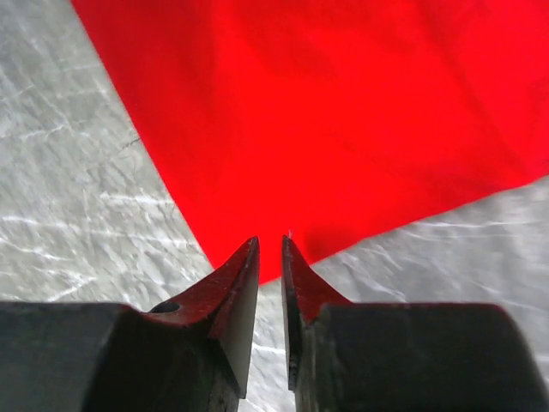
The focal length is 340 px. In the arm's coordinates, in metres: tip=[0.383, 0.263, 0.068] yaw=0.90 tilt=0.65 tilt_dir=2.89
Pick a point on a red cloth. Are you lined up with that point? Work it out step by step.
Red cloth: pixel (336, 122)
Spot straight below the gripper: (298, 213)
Offset right in the picture: about 0.020 m
Offset up in the picture: about 0.052 m
Picture right, in the arm's axes = (cos(yaw), sin(yaw)) = (cos(0.90), sin(0.90)) = (0.622, 0.783)
Picture up, in the arm's axes = (-sin(yaw), cos(yaw)) = (-0.783, 0.622)
Move = offset right * picture right + offset up * picture up = 0.020 * (0.622, 0.783) + 0.052 * (-0.783, 0.622) = (-0.028, 0.048) m
New position = tip + move = (0.383, 0.263) + (-0.028, 0.048) = (0.355, 0.311) m
Length of the move = sqrt((-0.028)^2 + 0.048^2) = 0.056 m
Lined up (within 0.02 m)? 0.056 >= 0.02, so no
